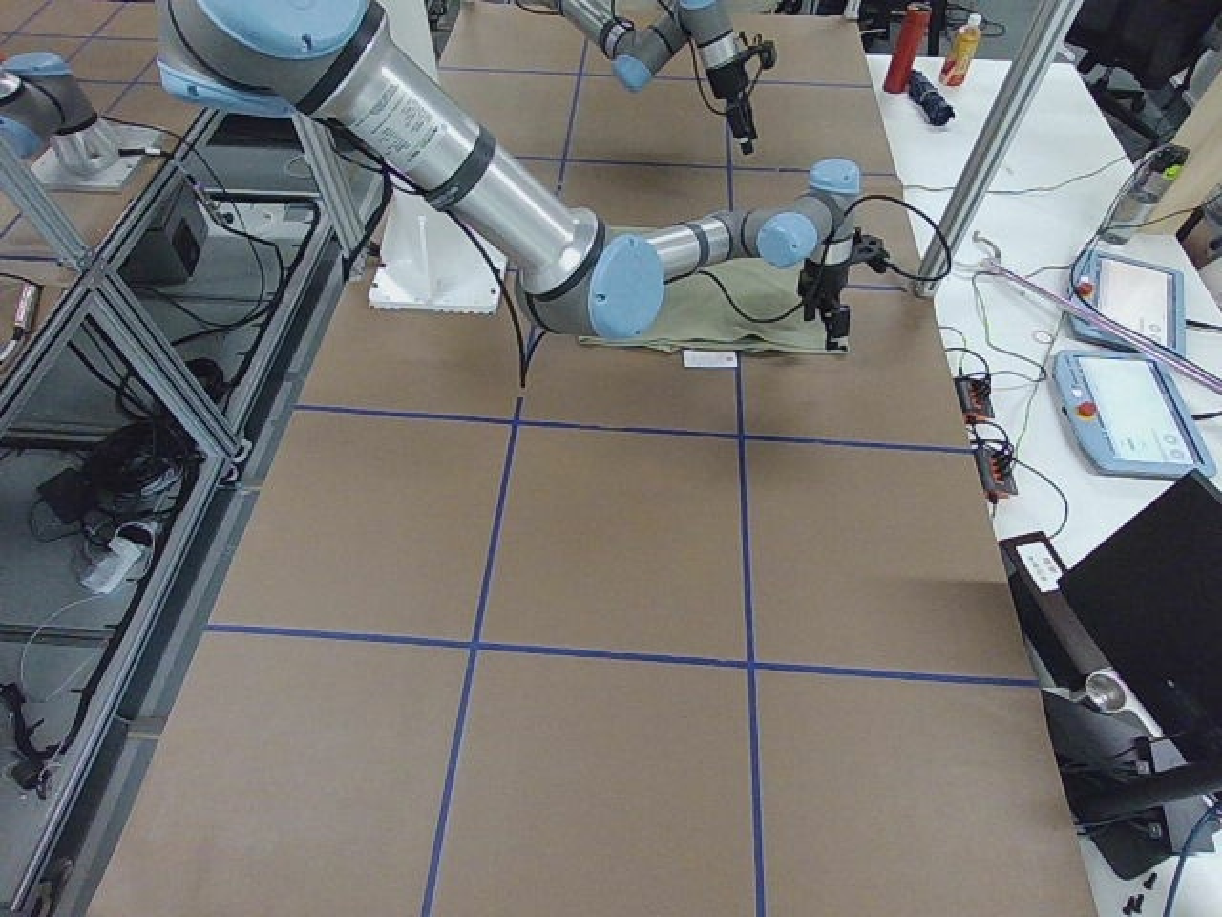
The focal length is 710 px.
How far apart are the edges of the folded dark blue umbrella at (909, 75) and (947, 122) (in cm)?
21.7
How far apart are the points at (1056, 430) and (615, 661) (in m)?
0.993
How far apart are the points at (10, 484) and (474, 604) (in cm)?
180.4
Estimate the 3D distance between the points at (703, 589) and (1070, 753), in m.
0.554
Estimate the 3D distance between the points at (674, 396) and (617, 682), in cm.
52.8
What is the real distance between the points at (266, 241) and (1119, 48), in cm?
345.6
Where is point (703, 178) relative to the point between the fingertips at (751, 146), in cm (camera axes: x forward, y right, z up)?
21.5, -7.0, 1.5
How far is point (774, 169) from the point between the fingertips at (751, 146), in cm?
25.3
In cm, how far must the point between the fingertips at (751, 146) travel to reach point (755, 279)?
27.7
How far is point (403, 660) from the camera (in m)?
1.008
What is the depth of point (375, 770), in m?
0.925
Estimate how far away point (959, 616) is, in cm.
104.8
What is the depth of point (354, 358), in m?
1.338
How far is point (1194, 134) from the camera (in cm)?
154.8
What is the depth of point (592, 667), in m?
1.003
